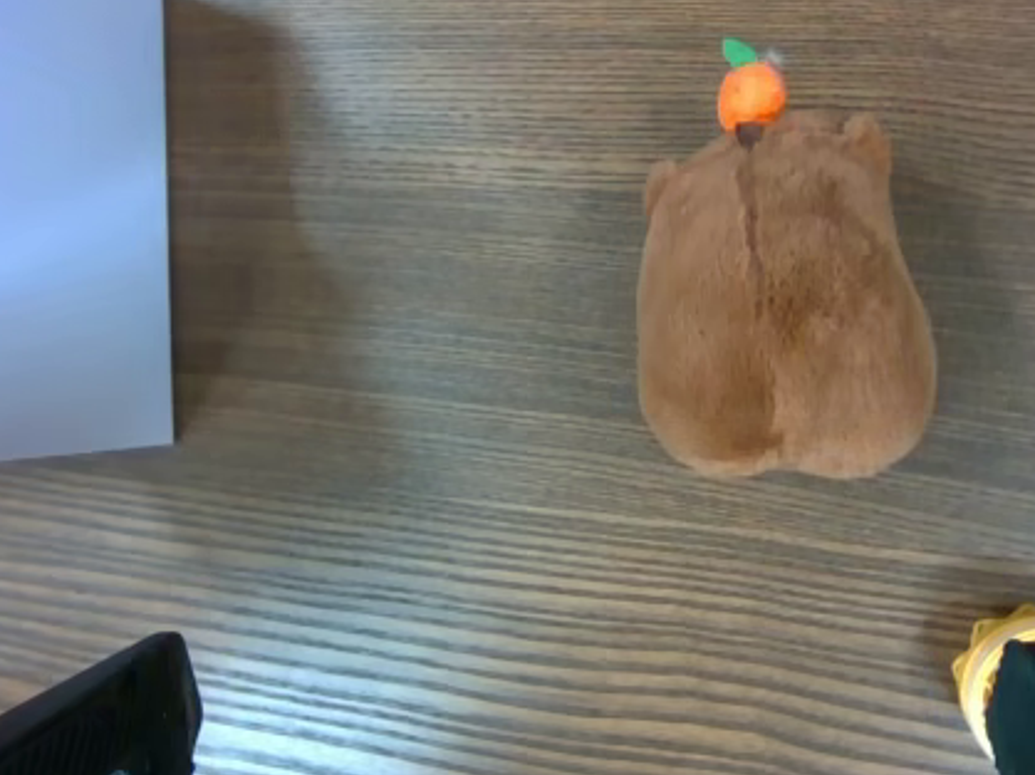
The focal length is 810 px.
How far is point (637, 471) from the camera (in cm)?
29.4
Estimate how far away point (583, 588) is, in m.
0.297
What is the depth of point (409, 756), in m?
0.310
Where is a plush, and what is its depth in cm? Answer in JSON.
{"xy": [786, 330], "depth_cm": 19.8}
